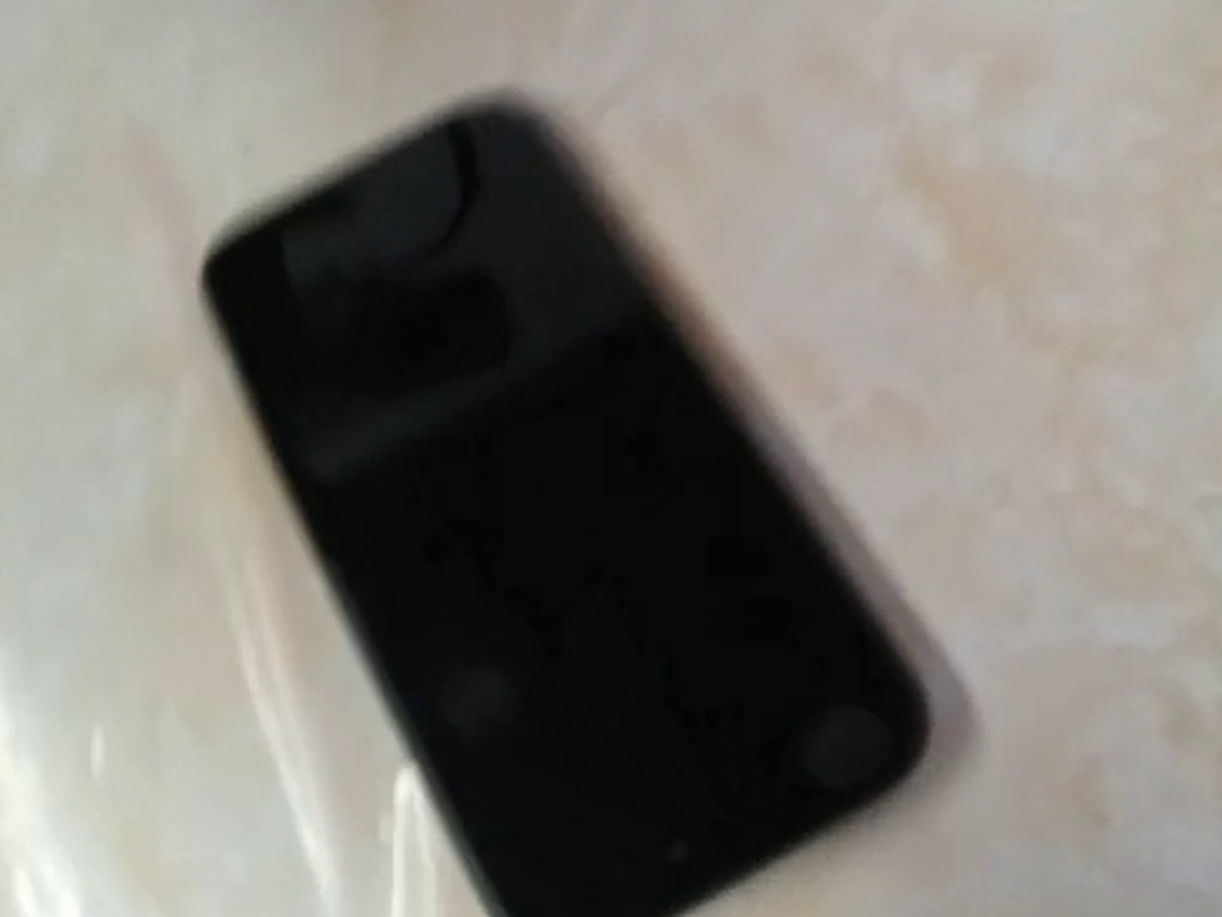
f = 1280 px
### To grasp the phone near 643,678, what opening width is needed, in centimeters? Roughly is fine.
7 cm

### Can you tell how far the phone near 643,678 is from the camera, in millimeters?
190 mm

